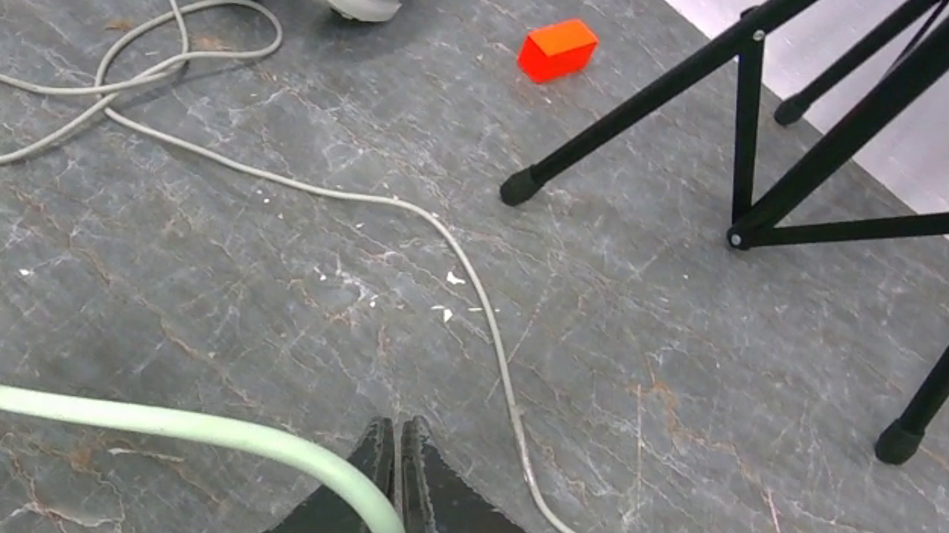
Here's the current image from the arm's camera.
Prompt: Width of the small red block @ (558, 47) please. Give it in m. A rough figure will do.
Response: about 0.03 m

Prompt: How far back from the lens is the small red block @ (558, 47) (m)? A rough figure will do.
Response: about 0.46 m

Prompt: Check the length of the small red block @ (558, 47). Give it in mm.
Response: about 59 mm

